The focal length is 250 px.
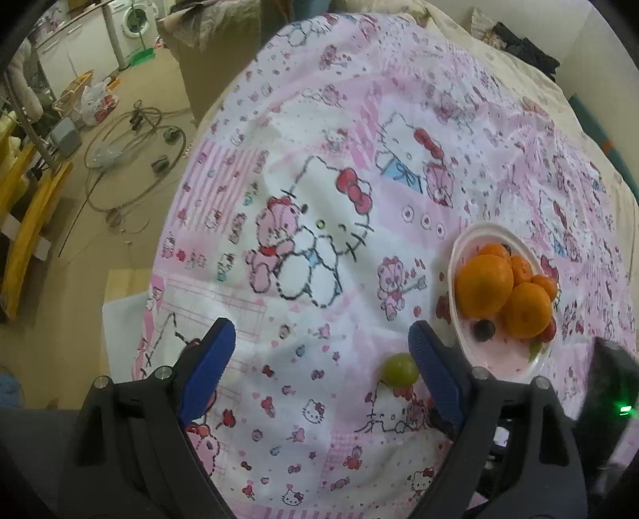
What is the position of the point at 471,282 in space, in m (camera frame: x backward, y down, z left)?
(-0.189, 0.023, -0.133)

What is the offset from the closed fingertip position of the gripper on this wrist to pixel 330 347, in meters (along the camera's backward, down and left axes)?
(-0.041, 0.032, -0.007)

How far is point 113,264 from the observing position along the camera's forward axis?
620 millimetres

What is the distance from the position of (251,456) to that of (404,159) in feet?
1.062

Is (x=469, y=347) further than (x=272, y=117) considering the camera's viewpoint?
No

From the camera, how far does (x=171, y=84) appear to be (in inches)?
40.62

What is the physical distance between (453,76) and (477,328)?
465mm

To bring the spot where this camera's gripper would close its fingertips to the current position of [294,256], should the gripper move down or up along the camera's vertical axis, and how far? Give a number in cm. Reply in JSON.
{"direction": "up", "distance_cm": 3.4}

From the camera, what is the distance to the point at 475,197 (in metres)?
0.265

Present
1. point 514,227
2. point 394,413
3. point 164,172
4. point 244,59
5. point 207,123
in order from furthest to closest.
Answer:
point 164,172 > point 244,59 > point 514,227 > point 207,123 > point 394,413

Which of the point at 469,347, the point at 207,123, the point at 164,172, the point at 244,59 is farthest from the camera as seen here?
the point at 164,172

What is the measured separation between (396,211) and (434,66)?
1.261ft

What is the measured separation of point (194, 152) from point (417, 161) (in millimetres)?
253

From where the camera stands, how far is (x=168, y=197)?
0.743 metres

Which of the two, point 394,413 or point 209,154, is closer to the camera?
point 394,413

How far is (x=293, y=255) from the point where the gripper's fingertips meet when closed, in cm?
6.9

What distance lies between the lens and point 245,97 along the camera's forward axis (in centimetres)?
23.9

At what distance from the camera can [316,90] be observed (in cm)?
25.7

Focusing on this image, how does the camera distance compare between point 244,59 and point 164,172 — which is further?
point 164,172

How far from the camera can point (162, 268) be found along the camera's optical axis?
0.209 m

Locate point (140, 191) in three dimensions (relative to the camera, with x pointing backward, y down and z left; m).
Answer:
(-0.739, -0.252, 0.698)

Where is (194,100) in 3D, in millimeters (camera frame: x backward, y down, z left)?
(-638, -533, 435)

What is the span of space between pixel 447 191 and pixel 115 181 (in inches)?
45.62

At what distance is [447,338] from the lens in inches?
7.83

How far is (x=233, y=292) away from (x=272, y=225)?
62 mm

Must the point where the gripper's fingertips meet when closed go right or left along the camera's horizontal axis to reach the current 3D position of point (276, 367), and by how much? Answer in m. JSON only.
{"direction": "left", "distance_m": 0.031}

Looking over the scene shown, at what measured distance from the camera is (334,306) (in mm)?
185
